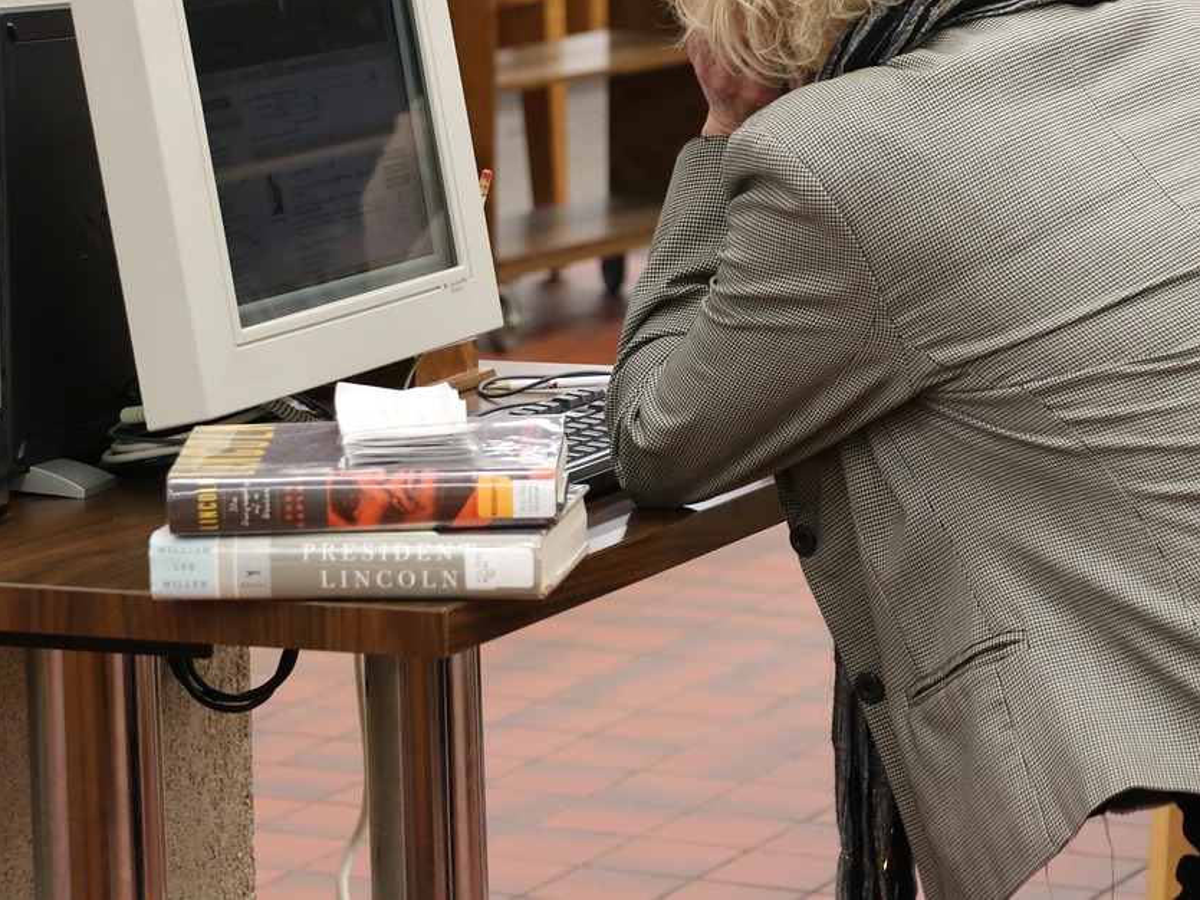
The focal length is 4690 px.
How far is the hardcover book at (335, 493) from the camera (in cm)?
295.9
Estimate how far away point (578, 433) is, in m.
3.840
